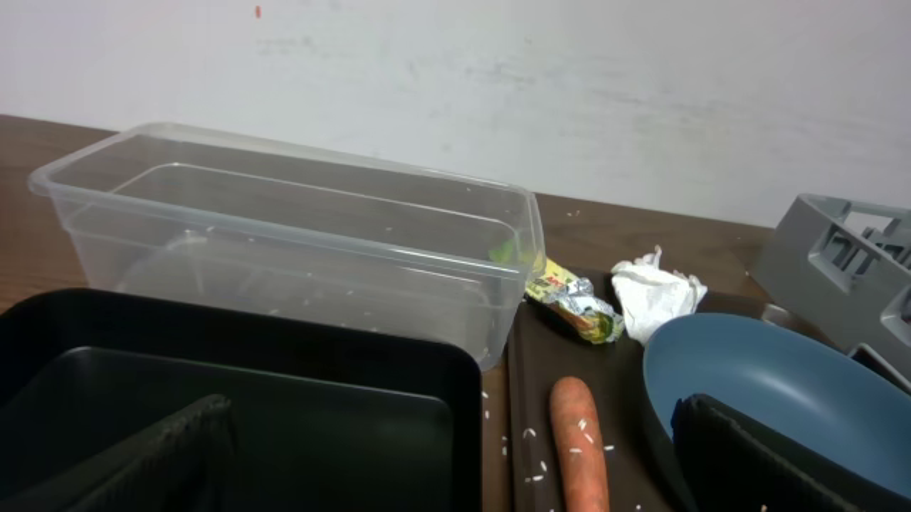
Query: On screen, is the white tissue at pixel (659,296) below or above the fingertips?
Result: above
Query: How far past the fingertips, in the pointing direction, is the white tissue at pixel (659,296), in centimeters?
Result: 27.9
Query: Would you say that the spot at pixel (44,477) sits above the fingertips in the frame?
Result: no
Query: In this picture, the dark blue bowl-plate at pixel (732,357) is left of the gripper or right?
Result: right
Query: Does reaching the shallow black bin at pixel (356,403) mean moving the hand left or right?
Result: left
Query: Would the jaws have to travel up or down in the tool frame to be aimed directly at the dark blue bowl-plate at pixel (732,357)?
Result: down
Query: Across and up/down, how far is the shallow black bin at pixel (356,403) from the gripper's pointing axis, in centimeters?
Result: left: 6.4, then down: 13.7
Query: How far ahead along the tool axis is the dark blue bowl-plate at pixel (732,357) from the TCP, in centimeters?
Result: 21.2
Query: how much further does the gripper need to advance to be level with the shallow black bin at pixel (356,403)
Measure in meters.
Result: 0.148
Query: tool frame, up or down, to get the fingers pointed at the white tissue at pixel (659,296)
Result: down
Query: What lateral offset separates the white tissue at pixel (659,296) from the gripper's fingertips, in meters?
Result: right: 0.177
